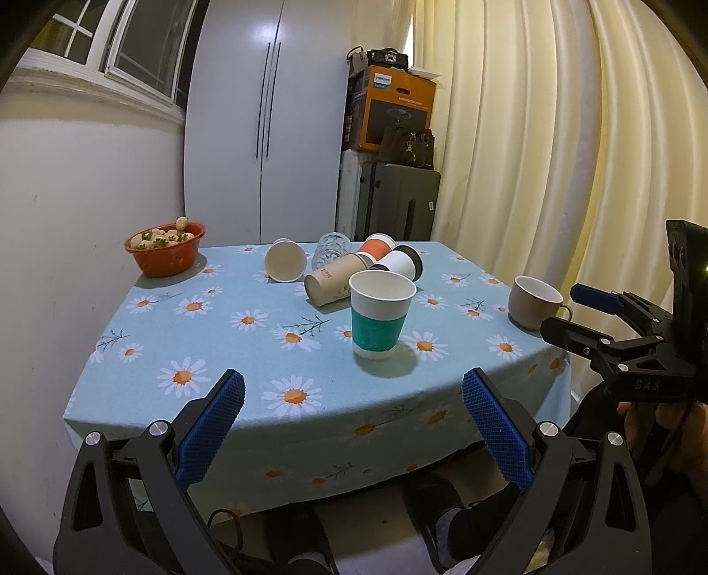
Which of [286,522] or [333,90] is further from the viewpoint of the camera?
[333,90]

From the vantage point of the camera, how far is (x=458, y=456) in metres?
0.610

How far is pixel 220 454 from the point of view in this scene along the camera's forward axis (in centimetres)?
22.0

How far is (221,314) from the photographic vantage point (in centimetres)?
36.9

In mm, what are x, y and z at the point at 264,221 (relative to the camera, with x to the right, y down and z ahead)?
(-587, -481, 1665)

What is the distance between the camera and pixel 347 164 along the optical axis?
159.8cm

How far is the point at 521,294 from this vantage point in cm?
39.7

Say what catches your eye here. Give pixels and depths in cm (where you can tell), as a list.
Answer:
- white cabinet [266, 120]: 134.1 cm
- daisy tablecloth [248, 354]: 30.4 cm
- orange box [392, 109]: 128.4 cm
- clear glass [331, 249]

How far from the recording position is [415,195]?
135.8cm

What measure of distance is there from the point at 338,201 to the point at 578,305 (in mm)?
1533

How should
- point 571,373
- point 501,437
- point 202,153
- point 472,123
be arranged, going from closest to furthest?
point 501,437, point 571,373, point 472,123, point 202,153

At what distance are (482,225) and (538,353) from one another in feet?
3.261

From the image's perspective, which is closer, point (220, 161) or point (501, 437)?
point (501, 437)

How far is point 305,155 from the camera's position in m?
1.535

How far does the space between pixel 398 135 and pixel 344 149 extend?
0.481 metres

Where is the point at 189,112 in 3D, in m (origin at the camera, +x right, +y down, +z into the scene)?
(-0.994, -1.099, 1.131)

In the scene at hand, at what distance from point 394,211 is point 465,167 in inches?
17.49

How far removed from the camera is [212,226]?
1.547 metres
